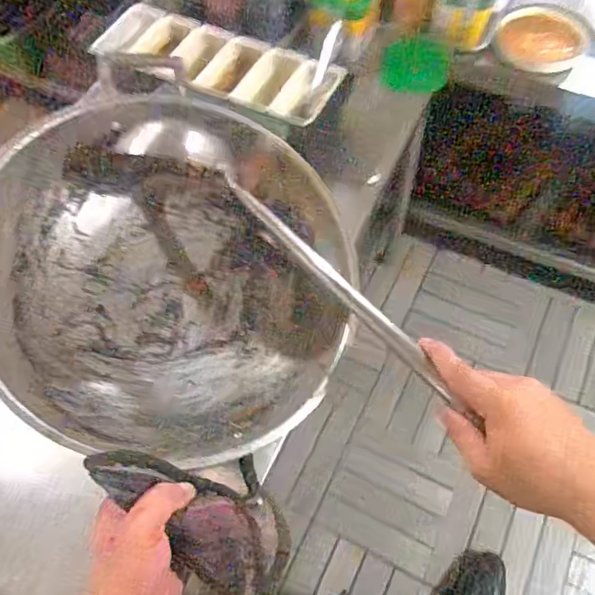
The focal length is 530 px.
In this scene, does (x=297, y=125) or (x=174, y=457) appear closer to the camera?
(x=174, y=457)

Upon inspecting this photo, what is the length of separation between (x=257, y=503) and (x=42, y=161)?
0.365 meters

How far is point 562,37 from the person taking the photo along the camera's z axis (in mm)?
1036

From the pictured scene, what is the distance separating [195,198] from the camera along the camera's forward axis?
586 mm

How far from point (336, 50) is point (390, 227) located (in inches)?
29.10

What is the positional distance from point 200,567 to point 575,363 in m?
1.419

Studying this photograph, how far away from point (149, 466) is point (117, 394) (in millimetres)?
96

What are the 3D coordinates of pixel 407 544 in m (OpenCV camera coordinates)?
(0.289, 0.648, 1.394)

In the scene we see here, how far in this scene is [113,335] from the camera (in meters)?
0.524

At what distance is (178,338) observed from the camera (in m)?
0.550

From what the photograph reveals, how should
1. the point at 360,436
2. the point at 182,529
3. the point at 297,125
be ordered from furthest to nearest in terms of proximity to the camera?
1. the point at 360,436
2. the point at 297,125
3. the point at 182,529

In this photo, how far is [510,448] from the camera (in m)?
0.383

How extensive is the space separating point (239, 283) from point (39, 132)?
0.794 ft

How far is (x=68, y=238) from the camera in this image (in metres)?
0.529

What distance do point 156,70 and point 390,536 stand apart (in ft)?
4.246

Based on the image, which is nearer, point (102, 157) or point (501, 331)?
point (102, 157)

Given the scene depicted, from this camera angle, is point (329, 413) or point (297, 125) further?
point (329, 413)

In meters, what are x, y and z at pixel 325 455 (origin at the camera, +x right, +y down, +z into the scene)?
(0.078, 0.440, 1.478)

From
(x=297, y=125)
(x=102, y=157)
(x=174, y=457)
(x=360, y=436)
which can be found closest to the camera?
(x=174, y=457)

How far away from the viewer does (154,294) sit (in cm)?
56.0

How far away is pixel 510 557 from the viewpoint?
4.283 feet

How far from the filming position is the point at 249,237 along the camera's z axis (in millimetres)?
596

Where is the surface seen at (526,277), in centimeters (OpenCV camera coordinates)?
(65.1, -5.6, 149.9)
